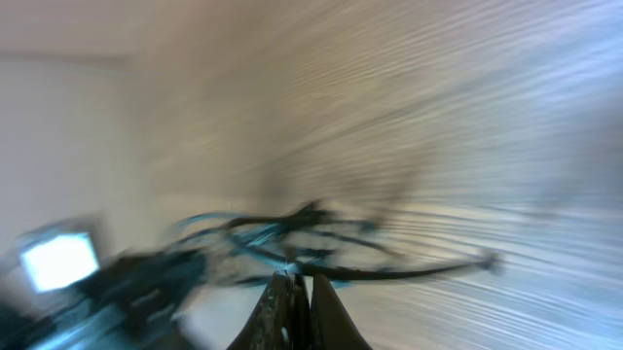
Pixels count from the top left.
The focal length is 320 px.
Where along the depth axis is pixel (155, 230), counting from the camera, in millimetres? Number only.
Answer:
929
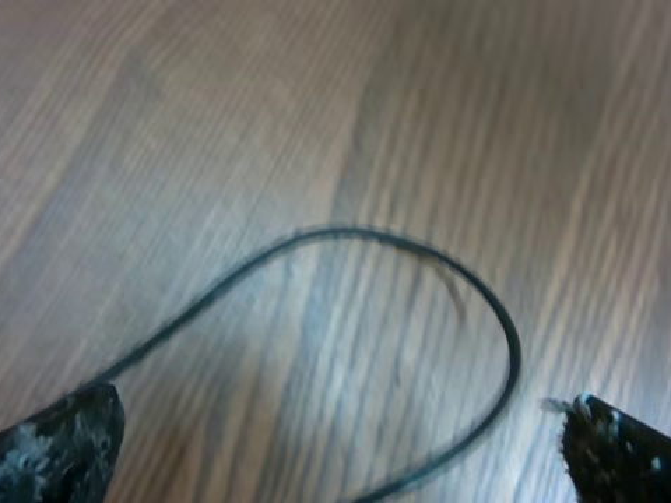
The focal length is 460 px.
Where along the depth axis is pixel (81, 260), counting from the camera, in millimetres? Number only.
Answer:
183
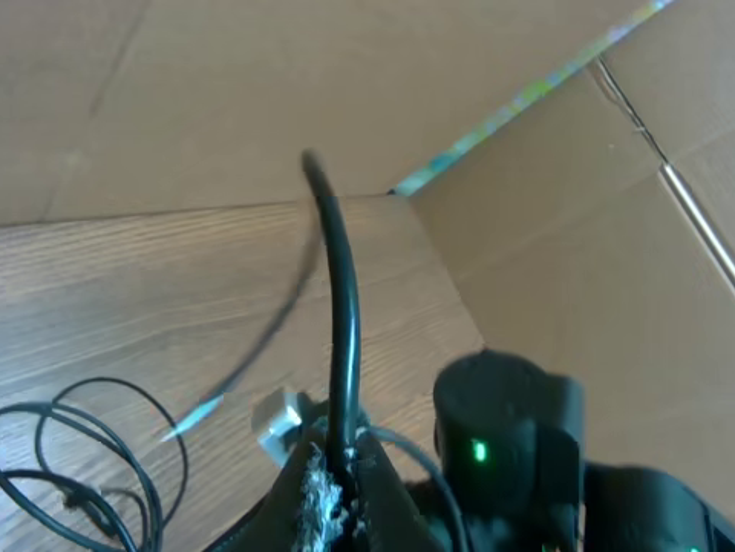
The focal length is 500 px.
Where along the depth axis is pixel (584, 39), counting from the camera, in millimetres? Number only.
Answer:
806
